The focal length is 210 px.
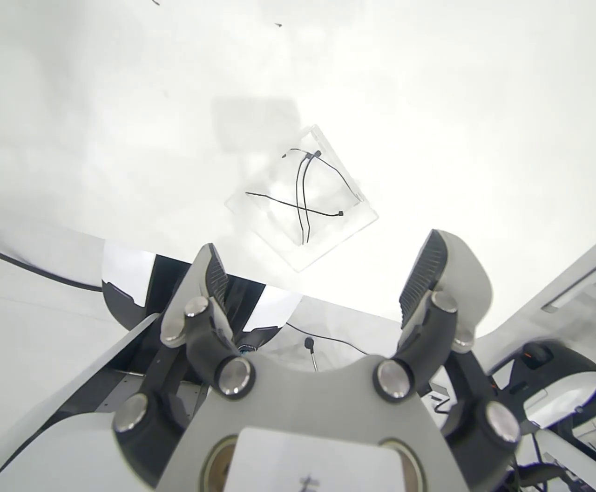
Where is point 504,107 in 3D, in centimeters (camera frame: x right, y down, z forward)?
(16.9, -11.0, 18.6)

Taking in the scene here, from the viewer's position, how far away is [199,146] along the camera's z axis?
0.181 metres

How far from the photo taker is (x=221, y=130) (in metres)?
0.177

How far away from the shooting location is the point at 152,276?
0.584 m

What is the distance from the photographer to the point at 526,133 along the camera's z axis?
0.198 metres

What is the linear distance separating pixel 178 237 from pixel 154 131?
0.102 meters

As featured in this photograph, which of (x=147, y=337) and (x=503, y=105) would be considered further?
(x=147, y=337)

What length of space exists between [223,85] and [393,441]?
219mm

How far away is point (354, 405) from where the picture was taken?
0.174 feet

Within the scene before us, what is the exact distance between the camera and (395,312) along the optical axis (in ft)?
1.006

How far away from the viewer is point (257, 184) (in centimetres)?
20.1

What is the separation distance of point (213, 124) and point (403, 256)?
0.806 feet

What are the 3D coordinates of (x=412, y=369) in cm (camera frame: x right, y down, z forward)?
(2.8, 4.1, 6.1)

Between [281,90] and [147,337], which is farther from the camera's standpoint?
[147,337]

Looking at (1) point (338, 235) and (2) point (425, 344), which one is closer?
(2) point (425, 344)

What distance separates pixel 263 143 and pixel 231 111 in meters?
0.034

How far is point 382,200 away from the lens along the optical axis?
0.220m
